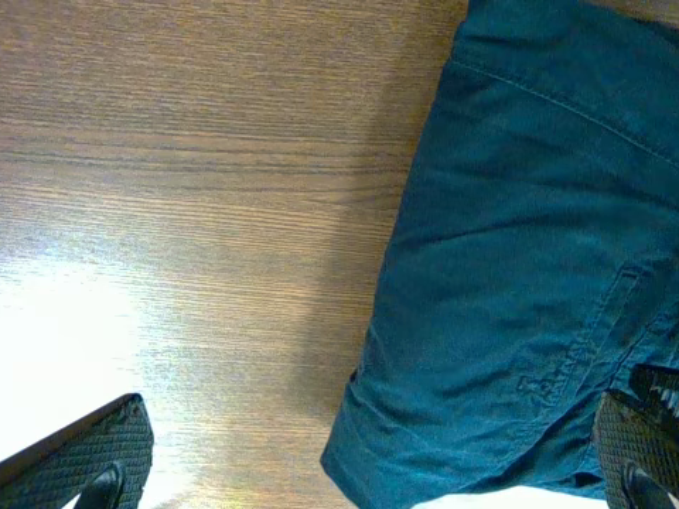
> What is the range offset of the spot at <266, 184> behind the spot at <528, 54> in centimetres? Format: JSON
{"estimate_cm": 4.0}
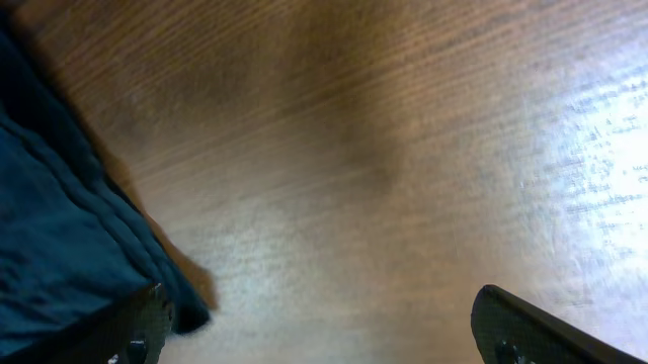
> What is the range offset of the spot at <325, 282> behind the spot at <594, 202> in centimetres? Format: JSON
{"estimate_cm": 4.9}
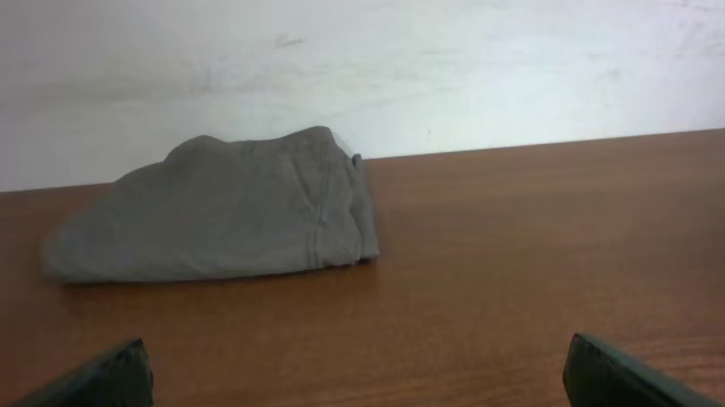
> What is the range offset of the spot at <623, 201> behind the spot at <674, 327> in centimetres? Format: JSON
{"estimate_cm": 16.6}
